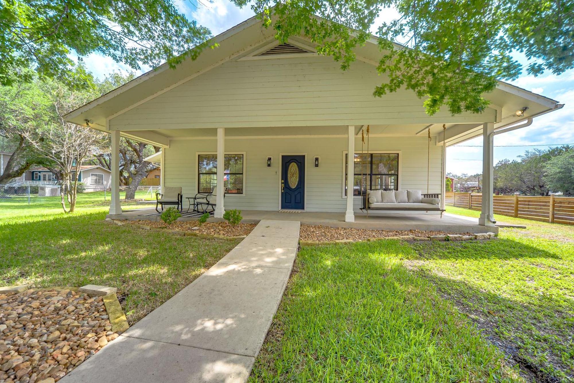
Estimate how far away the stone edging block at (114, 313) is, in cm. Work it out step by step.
Edge pixels: (110, 294), (122, 333)
Physical size: about 37.6 cm
Apparent size = sqrt((122 - 110)^2 + (333 - 294)^2) = 41 px
Focal length: about 220 px
Distance = focal length * physical size / apparent size = 220 * 37.6 / 41 = 201.8 cm
